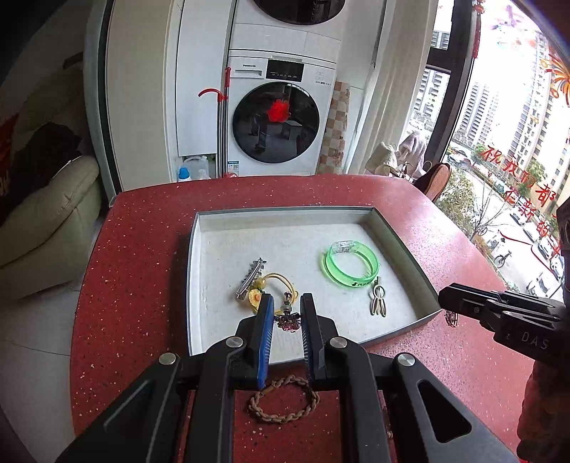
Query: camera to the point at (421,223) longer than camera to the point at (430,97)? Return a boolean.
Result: false
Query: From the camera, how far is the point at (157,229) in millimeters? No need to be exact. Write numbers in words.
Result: three hundred two millimetres
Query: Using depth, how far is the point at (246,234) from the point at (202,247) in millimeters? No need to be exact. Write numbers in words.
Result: sixty-six millimetres
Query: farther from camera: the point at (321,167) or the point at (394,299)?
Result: the point at (321,167)
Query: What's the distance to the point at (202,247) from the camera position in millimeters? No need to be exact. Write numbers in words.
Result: two hundred eighty-six millimetres
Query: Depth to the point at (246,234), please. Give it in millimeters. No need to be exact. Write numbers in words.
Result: three hundred fifteen millimetres
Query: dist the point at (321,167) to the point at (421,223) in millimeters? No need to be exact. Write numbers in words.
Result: one thousand one hundred forty-one millimetres
